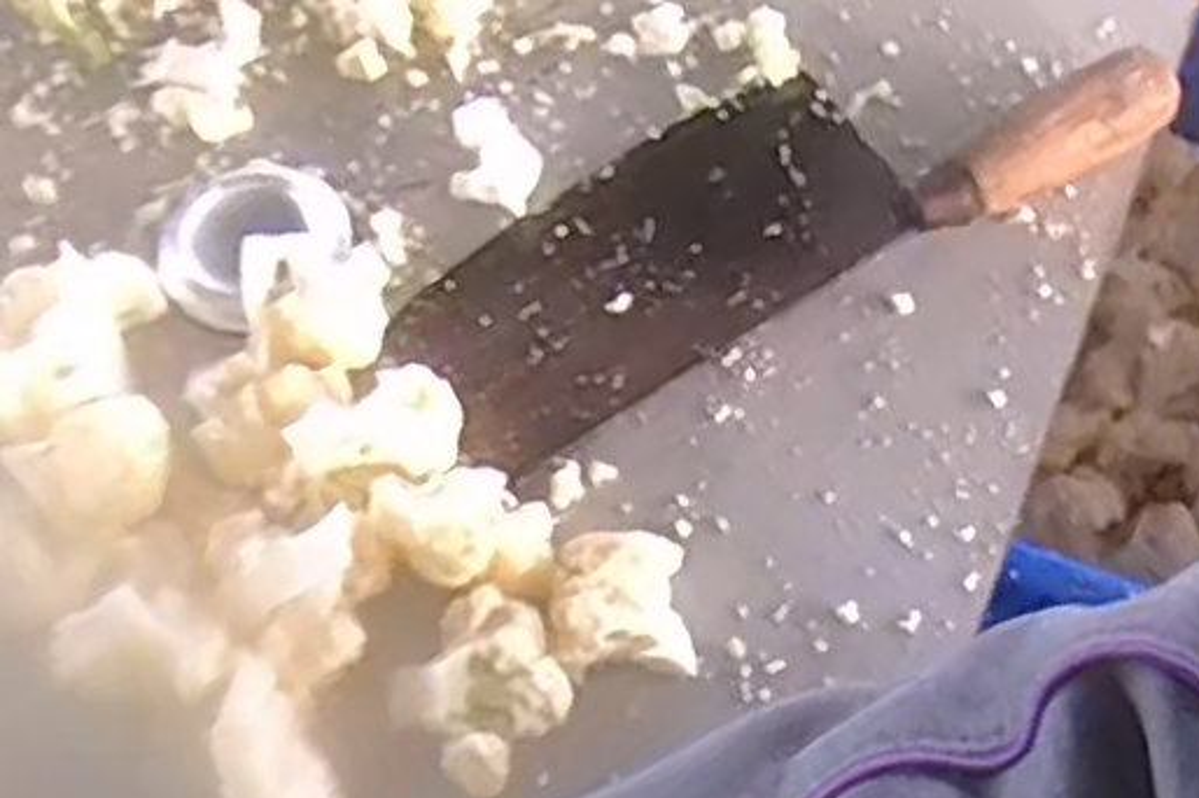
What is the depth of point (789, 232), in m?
0.456
